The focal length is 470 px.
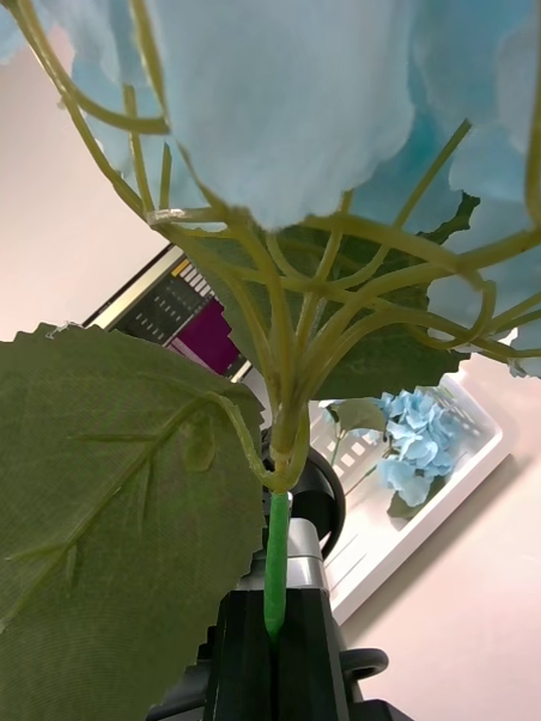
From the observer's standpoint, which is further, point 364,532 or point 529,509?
point 364,532

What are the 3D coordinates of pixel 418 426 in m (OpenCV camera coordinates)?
(0.179, 0.080, 0.570)

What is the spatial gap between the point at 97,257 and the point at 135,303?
0.358 meters

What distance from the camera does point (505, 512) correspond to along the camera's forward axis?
476mm

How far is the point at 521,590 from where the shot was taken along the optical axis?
0.403m

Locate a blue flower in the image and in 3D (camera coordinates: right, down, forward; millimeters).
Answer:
[417,440], at (173, 95, 554)

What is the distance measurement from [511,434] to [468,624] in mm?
197

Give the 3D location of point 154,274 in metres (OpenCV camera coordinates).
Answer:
(-0.516, -0.384, 2.104)

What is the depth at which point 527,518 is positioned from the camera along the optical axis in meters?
0.452

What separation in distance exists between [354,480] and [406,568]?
8.46 inches

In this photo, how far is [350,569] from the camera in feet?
1.935

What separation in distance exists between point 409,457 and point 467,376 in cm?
11.5

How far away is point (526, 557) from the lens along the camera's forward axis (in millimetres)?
422

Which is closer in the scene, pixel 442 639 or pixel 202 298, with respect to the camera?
pixel 442 639

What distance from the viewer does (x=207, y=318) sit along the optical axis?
2.117 metres

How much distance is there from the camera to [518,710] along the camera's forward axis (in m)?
0.338

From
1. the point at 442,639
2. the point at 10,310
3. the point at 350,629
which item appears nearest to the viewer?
the point at 442,639

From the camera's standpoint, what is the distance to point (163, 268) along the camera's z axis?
2110mm
